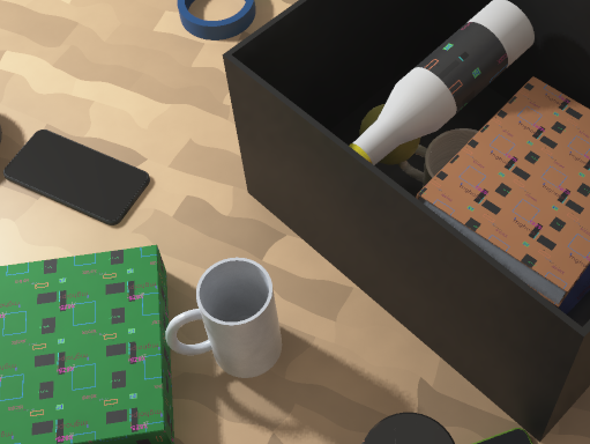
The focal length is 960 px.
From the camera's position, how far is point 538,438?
0.871m

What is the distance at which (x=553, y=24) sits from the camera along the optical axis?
94.7cm

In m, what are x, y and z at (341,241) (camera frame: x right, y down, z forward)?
(0.045, 0.018, 0.929)

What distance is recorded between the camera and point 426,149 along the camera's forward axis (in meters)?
0.974

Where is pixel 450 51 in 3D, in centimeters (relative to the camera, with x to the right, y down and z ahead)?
(14.8, -16.2, 89.9)

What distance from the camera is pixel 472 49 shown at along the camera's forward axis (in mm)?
898

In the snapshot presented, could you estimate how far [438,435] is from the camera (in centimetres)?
75.1

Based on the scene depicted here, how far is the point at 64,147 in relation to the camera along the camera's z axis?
1083 millimetres

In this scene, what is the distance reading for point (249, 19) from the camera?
3.846 ft

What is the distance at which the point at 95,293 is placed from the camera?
928mm

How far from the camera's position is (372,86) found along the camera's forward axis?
42.81 inches

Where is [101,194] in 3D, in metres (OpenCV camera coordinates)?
(-0.209, -0.030, 1.045)
